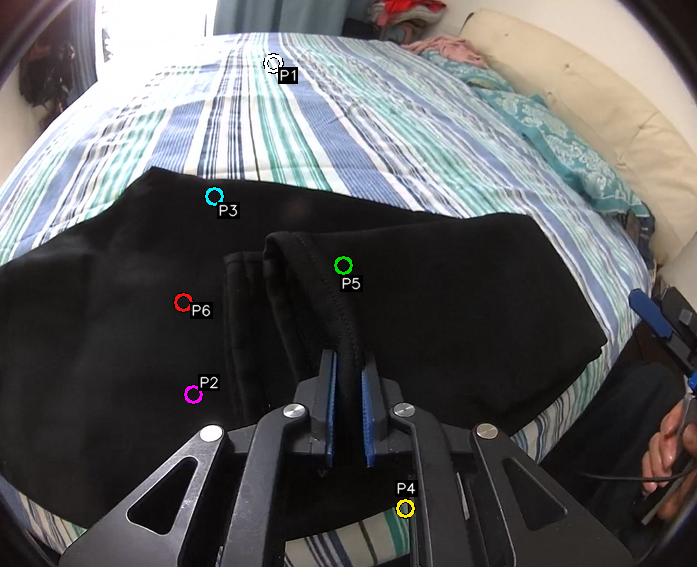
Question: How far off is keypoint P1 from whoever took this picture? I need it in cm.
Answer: Approx. 51.9 cm.

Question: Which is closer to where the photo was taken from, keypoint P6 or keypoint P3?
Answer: Keypoint P6.

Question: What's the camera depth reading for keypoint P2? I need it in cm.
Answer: Approx. 11.5 cm.

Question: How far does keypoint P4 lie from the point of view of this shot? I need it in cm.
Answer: Approx. 11.0 cm.

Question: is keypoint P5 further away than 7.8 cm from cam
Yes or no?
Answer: Yes.

